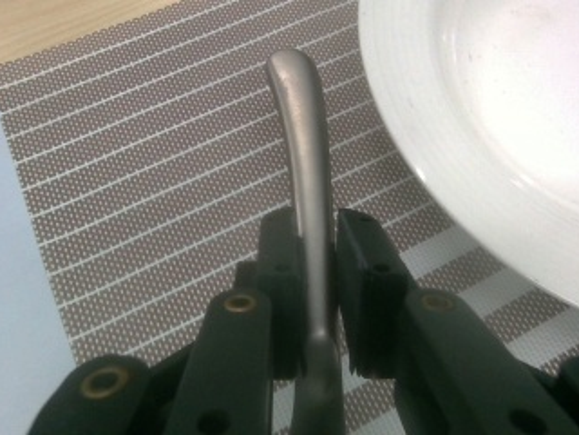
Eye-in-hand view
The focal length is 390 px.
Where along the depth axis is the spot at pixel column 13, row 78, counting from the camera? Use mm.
It's 166 mm away.
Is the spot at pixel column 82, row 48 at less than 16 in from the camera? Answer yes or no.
Yes.
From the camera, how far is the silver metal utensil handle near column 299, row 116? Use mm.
Roughly 104 mm.
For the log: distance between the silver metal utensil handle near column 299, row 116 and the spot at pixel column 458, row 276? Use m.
~0.088 m
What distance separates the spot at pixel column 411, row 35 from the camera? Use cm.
Around 14.3 cm.
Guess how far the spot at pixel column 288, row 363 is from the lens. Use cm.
About 7.9 cm from the camera.
